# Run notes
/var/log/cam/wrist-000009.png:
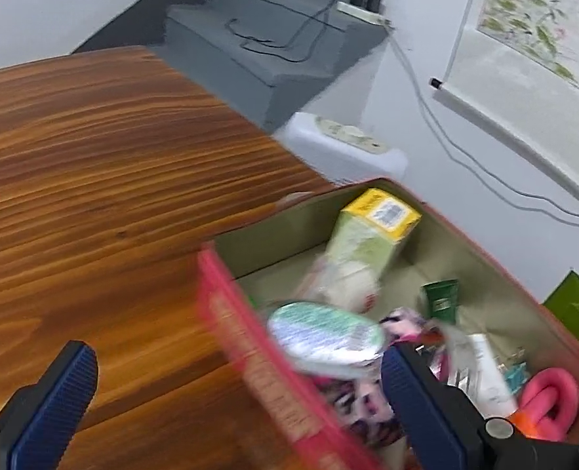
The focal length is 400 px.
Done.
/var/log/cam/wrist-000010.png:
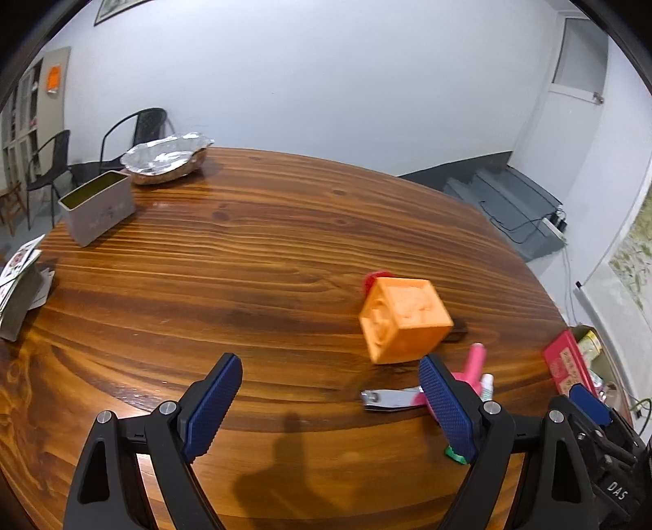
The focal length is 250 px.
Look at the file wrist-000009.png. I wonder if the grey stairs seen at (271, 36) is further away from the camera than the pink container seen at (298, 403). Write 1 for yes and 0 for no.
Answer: 1
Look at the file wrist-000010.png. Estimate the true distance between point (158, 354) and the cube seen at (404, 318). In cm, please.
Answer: 19.4
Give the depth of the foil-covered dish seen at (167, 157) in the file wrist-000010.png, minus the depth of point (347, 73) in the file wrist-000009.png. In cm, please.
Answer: -85.7
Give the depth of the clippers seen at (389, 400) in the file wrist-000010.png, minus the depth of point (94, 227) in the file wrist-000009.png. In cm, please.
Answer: -11.7
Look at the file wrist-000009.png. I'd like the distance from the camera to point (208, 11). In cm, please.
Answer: 167.0
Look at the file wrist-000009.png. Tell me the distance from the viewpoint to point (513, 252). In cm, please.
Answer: 106.8
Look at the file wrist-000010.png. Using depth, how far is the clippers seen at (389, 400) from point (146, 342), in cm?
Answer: 20.0
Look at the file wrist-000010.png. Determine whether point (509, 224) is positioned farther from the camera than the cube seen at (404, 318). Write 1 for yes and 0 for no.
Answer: 1
